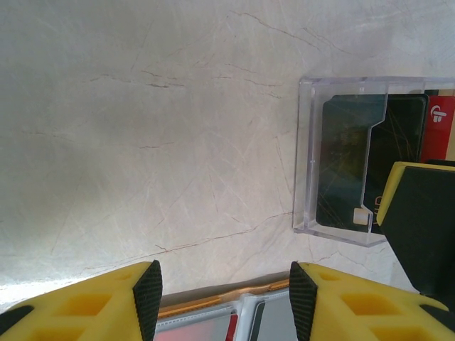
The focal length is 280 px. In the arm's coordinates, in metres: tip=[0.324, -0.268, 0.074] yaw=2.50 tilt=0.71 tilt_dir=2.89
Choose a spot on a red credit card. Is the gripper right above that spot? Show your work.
Red credit card: at (441, 108)
Where the gripper would land: (154, 227)
Error right in the image ≈ 0.155 m
Error up in the image ≈ 0.056 m
Image right, in the arm's axes = (cos(yaw), sin(yaw)) = (cos(2.50), sin(2.50)) = (-0.801, 0.598)
Image up, in the arm's axes = (-sin(yaw), cos(yaw)) = (-0.598, -0.801)
Move = error right × image right + error up × image up = 0.155 × (-0.801, 0.598) + 0.056 × (-0.598, -0.801) = (-0.158, 0.048) m
Target = tip + move = (0.324, -0.268) + (-0.158, 0.048) = (0.166, -0.220) m
Length of the move = √((-0.158)² + 0.048²) = 0.165 m
Lined up (within 0.02 m)? 0.165 ≥ 0.02, so no
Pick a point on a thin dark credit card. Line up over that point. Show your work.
Thin dark credit card: at (350, 115)
Where the gripper would land: (154, 227)
Error right in the image ≈ 0.118 m
Error up in the image ≈ 0.052 m
Image right, in the arm's axes = (cos(yaw), sin(yaw)) = (cos(2.50), sin(2.50)) = (-0.801, 0.598)
Image up, in the arm's axes = (-sin(yaw), cos(yaw)) = (-0.598, -0.801)
Move = error right × image right + error up × image up = 0.118 × (-0.801, 0.598) + 0.052 × (-0.598, -0.801) = (-0.126, 0.029) m
Target = tip + move = (0.324, -0.268) + (-0.126, 0.029) = (0.198, -0.239) m
Length of the move = √((-0.126)² + 0.029²) = 0.129 m
Lined up already (within 0.02 m)? 0.129 ≥ 0.02, so no
